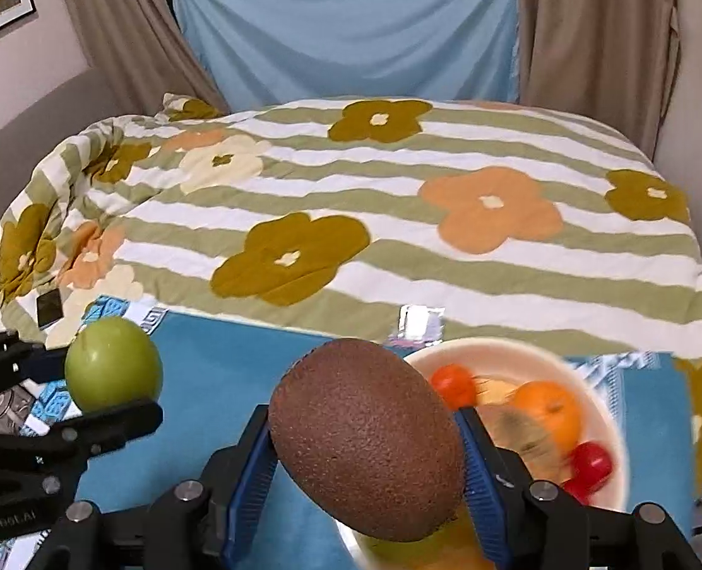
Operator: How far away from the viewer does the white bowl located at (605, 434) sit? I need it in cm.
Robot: 21 centimetres
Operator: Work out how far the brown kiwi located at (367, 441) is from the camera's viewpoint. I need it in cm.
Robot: 9 centimetres
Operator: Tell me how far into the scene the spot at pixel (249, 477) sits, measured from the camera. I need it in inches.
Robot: 3 inches
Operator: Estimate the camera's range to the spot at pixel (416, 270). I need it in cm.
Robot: 64 centimetres
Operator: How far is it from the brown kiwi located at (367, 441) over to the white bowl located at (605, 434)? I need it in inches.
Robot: 9 inches
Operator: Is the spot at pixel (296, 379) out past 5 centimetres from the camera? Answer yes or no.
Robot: Yes
